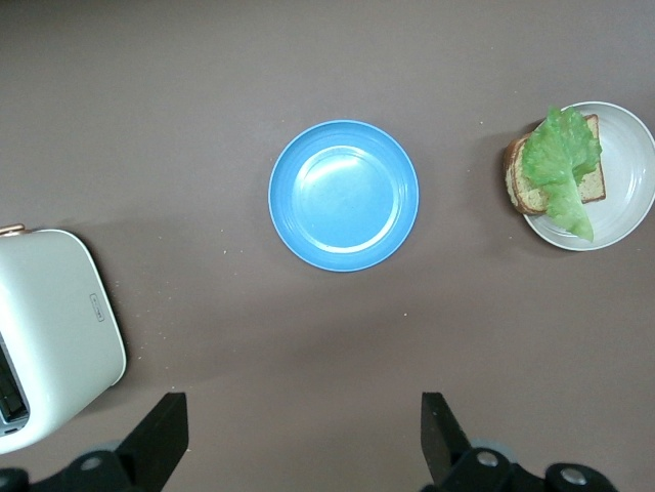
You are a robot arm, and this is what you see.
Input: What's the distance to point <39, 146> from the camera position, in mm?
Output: 526
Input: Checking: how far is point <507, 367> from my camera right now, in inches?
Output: 22.9
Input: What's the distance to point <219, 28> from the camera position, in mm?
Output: 514
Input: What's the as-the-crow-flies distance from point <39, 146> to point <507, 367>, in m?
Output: 0.723
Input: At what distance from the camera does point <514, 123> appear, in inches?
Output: 21.2
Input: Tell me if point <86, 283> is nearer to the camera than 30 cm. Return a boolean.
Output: False
